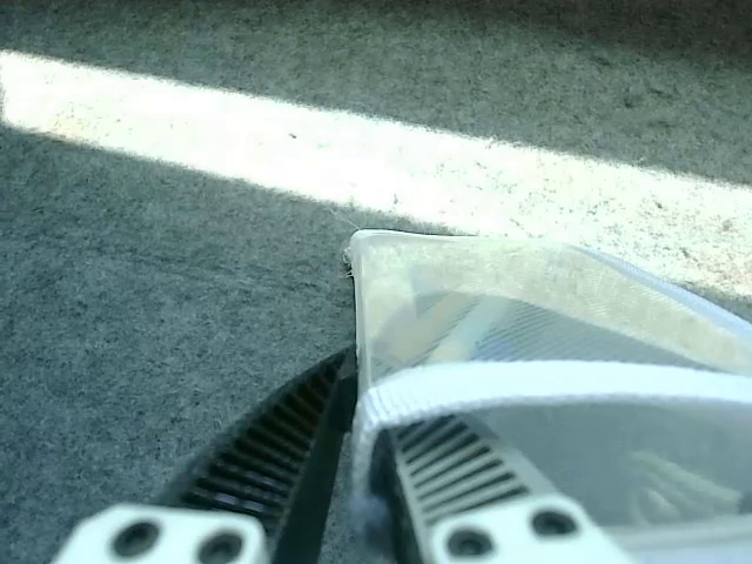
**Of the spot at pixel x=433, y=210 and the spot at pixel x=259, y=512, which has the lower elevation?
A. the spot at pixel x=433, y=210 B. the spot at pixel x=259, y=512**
A.

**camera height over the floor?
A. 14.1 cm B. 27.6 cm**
B.

